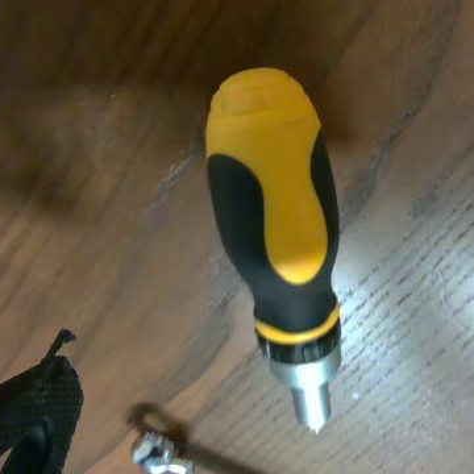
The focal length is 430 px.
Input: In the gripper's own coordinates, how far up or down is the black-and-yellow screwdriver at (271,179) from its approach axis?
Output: Up 1.8 inches.
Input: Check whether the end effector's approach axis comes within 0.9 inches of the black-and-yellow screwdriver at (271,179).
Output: No.
